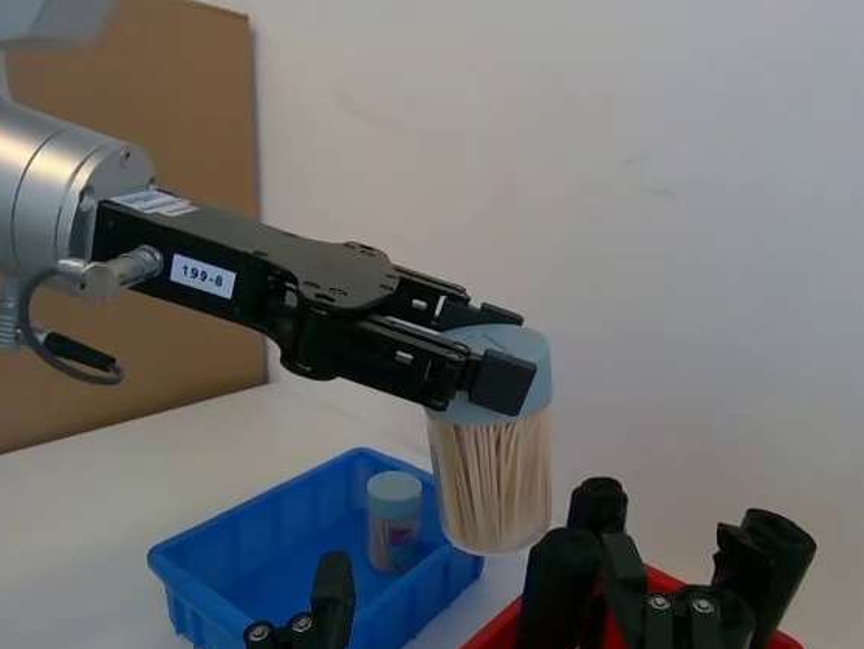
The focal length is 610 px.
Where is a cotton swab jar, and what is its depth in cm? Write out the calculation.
Pixel: (491, 459)
Edges: (429, 439), (552, 439)
Span in the image = 552 - 429 = 123 px
True span ~ 4.5 cm
Distance = focal length * true span / span in the image = 610 * 4.5 / 123 = 22.3 cm
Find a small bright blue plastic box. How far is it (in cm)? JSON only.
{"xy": [240, 570], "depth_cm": 52.4}
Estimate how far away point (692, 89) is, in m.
0.469
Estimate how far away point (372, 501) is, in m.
0.530
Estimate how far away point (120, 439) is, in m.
0.747
